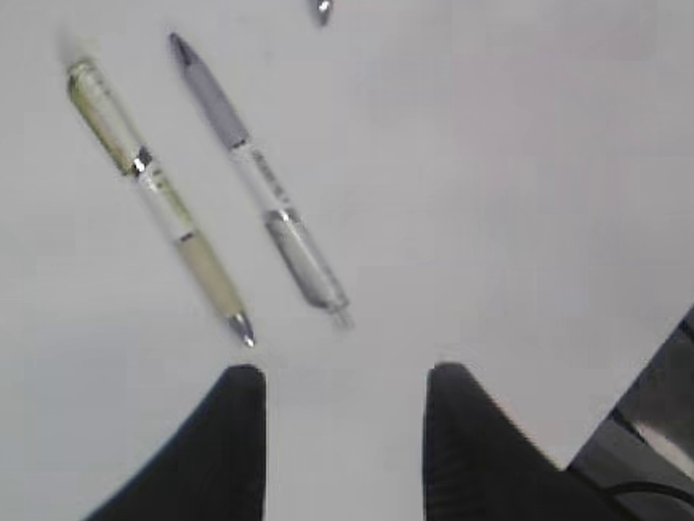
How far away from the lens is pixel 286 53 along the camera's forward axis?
0.345 m

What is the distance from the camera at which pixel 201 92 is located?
327mm

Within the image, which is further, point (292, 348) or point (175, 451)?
point (292, 348)

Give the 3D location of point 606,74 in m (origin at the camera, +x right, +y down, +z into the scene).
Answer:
(0.128, -0.092, 0.387)

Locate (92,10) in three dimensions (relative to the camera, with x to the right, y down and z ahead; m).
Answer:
(-0.107, -0.105, 0.324)

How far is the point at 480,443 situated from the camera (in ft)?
0.309

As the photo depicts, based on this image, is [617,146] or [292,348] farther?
[617,146]

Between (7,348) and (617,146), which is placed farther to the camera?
(617,146)

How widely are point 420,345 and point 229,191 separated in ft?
0.362

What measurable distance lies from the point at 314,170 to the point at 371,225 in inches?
1.39

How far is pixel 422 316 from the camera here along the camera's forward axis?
1.183ft

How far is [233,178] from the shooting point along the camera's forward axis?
0.338 metres

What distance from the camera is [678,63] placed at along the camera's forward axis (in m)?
0.399

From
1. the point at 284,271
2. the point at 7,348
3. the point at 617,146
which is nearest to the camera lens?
the point at 7,348

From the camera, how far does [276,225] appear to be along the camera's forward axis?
0.336m

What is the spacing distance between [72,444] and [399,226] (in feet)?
0.542

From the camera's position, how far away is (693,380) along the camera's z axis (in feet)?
3.970

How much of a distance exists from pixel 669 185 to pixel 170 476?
0.363m

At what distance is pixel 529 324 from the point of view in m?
0.375

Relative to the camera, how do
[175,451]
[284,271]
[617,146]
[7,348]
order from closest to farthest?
[175,451]
[7,348]
[284,271]
[617,146]

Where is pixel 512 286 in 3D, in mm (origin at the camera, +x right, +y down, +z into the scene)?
(77, 12, 372)

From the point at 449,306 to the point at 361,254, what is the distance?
0.048 m
